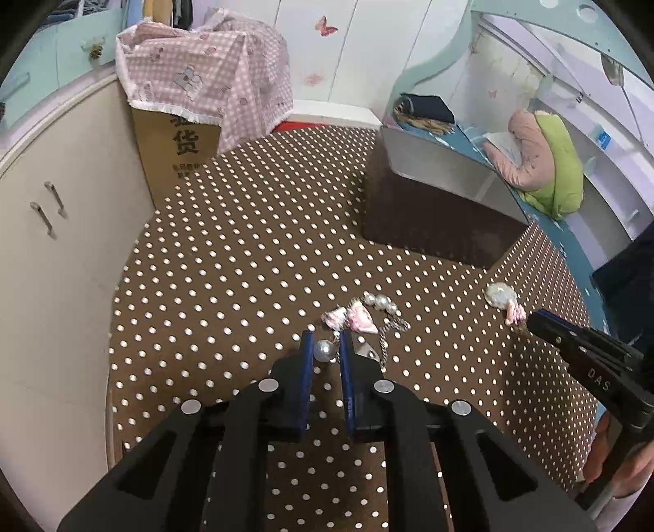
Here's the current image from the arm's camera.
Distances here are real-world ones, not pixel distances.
Based on this photo, what's the distance between pixel (247, 433) and pixel (482, 286)? Answer: The distance is about 0.23 m.
Depth reading at pixel (462, 346)? Answer: 0.17 m or so.
Distance from camera: which is greater, pixel (362, 131) or pixel (415, 223)? Answer: I'd go with pixel (362, 131).
